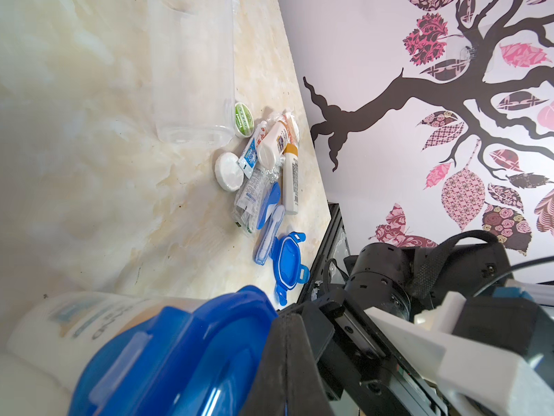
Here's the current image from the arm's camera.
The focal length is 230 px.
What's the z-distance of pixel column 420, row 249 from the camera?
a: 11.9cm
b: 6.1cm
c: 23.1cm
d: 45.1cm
c
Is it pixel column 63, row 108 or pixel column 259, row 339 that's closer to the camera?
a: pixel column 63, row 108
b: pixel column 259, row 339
b
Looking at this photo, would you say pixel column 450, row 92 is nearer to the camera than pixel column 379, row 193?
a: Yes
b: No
a
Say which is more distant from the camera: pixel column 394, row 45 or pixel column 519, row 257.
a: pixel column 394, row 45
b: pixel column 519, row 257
b
